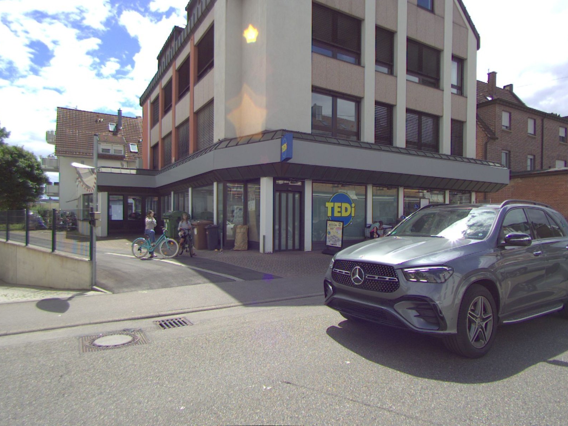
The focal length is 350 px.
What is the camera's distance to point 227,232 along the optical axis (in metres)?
13.2

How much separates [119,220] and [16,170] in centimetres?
2677

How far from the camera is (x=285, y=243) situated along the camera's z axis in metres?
12.6

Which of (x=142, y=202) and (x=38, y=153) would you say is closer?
(x=142, y=202)

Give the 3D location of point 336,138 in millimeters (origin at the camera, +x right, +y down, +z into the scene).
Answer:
(1841, -2522, 12549)

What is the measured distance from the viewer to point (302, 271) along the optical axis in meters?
9.22

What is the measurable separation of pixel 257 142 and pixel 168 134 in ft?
36.9

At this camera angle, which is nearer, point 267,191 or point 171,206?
point 267,191

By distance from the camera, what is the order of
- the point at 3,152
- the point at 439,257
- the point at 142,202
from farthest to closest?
the point at 3,152, the point at 142,202, the point at 439,257

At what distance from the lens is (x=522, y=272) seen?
4.62m

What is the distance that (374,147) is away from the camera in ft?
44.0

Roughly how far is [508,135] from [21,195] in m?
49.3

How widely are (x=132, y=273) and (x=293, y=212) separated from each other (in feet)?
20.6

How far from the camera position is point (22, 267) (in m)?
10.3

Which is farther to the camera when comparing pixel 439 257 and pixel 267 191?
pixel 267 191

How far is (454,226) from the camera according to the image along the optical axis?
6.83m

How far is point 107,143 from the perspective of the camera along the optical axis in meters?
35.6

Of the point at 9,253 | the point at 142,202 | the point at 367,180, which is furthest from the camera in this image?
the point at 142,202

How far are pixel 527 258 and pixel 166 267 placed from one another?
713 centimetres

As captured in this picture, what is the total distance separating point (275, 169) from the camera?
1144 centimetres

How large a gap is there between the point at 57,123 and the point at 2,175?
9.52 metres

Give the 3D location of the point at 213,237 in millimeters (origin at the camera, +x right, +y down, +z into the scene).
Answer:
(-2642, 882, 12979)

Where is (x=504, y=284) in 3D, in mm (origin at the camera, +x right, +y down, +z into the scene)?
(2682, 842, 4409)
